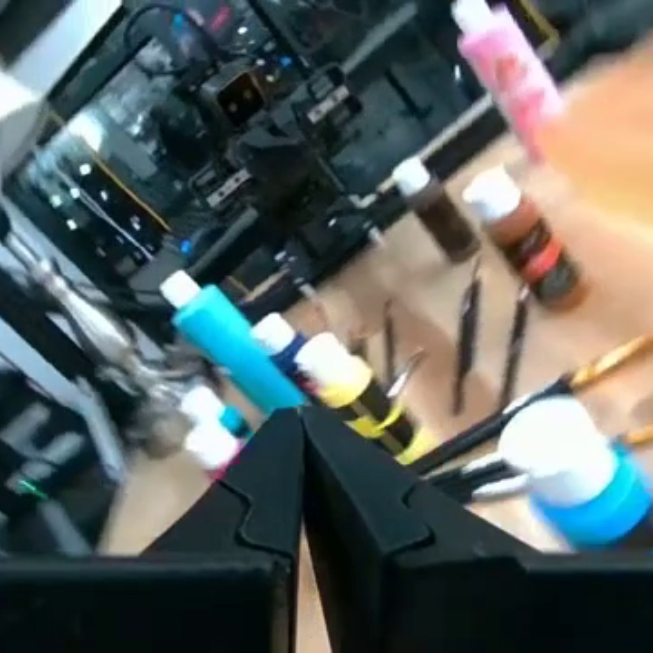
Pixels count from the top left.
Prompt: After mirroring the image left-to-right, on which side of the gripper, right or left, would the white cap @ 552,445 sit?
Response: left

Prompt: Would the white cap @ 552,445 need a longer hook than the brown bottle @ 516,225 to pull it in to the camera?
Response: no

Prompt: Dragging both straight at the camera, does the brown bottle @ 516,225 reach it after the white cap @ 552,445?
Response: yes

